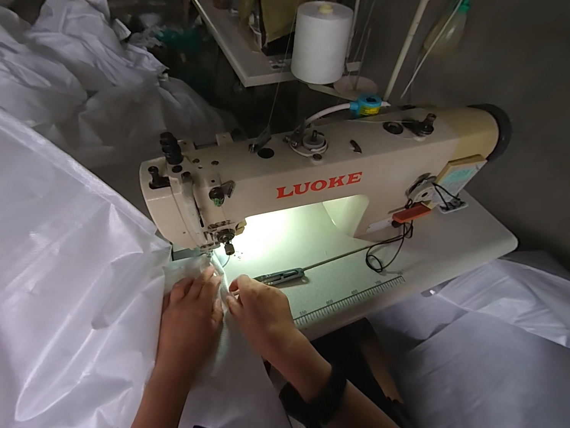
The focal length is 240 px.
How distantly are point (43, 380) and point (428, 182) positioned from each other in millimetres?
609

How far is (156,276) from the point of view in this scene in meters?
0.37

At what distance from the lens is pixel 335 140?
1.100 ft

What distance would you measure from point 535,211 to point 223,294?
95.1 cm

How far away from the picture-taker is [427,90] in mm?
826

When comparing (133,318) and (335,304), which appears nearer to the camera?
(133,318)

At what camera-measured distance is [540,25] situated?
0.62 meters

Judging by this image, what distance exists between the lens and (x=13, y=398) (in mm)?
292

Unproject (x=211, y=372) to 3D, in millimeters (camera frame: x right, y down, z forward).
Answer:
(-106, 228, 345)

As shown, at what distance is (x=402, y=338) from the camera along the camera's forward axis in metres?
0.63

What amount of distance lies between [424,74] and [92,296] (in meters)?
1.06

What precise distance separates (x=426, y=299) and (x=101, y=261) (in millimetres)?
691

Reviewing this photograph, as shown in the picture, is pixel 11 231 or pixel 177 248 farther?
pixel 177 248

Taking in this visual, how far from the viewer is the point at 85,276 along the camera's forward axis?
324 millimetres

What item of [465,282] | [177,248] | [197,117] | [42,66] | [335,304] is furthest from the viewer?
[197,117]

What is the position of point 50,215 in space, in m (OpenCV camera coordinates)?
(-0.278, 0.002, 0.284)

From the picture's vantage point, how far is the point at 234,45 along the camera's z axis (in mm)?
1293

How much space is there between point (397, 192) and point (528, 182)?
0.69m

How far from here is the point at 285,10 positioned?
2.938ft

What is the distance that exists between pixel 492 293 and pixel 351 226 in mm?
410

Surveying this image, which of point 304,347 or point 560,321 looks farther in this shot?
point 560,321

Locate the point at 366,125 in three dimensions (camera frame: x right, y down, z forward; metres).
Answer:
(0.123, -0.132, 0.360)

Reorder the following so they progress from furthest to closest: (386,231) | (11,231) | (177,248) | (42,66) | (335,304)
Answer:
(42,66), (386,231), (177,248), (335,304), (11,231)
